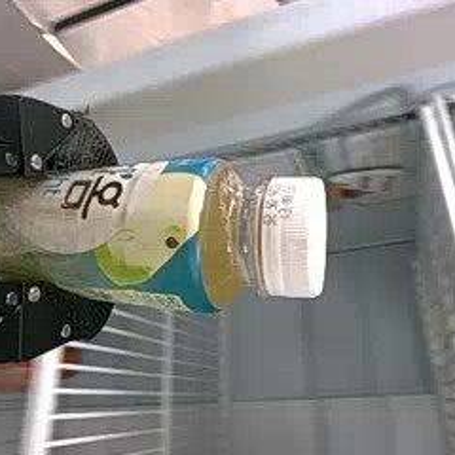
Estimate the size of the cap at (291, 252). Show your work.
Actual size ≈ 3.9 cm
Opposite edges: (291, 177), (291, 296)
Size in the image = 296 - 177 = 119 px
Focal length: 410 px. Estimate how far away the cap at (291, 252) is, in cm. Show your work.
Depth = focal length * actual size / size in the image = 410 * 3.9 / 119 = 13.4 cm
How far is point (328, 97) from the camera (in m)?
0.290
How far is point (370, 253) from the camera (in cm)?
58.0
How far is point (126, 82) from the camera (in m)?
0.287
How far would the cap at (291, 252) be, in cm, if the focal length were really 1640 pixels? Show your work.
Depth = focal length * actual size / size in the image = 1640 * 3.9 / 119 = 53.7 cm
